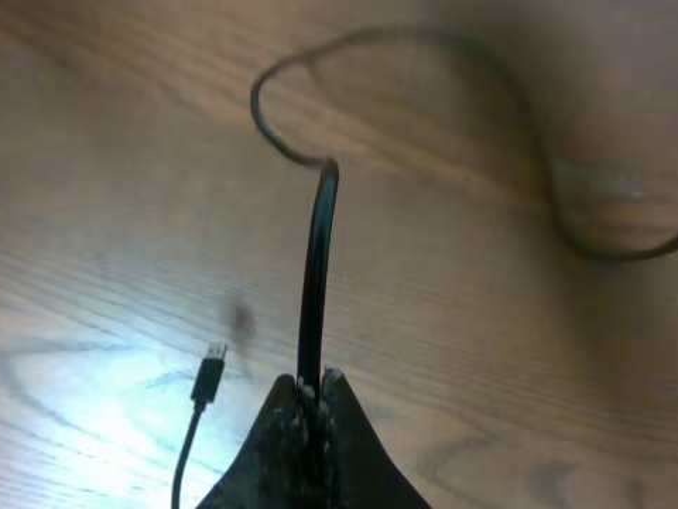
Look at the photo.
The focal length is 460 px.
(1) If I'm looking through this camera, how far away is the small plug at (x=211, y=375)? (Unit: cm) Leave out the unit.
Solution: 33.7
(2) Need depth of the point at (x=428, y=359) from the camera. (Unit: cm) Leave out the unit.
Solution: 36.5
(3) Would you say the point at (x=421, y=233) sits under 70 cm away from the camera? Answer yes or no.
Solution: Yes
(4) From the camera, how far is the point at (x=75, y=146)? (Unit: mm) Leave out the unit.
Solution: 323
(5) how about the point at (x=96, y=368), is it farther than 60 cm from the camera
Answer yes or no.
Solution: No
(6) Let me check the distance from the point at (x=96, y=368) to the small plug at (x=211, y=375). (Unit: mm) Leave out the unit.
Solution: 84
